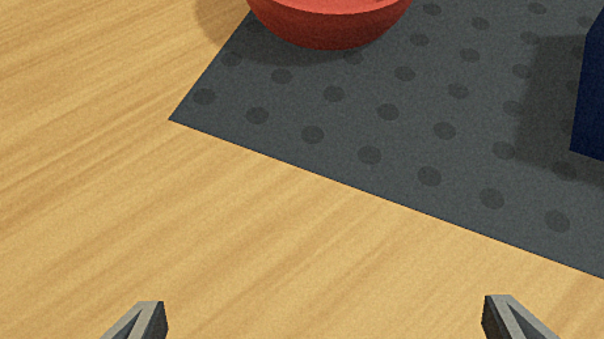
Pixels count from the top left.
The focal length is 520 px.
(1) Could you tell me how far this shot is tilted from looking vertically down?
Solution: 34 degrees
